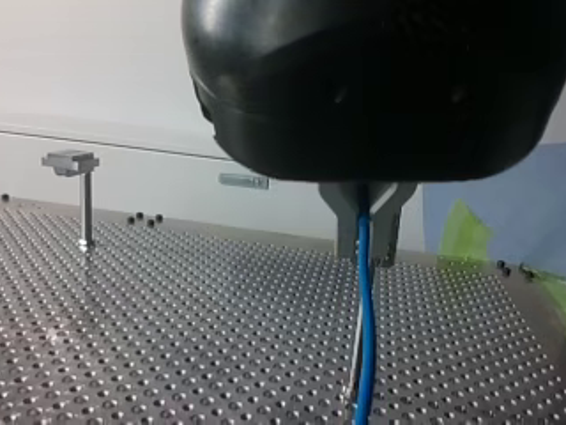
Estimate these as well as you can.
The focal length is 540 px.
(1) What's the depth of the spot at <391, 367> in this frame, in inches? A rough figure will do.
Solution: 17
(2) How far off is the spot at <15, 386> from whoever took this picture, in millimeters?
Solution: 376
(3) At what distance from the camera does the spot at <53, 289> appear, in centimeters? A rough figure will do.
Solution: 54
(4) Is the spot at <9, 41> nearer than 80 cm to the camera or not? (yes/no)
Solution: No
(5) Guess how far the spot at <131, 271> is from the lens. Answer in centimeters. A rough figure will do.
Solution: 60
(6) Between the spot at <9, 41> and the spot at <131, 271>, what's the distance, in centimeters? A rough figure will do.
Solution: 118
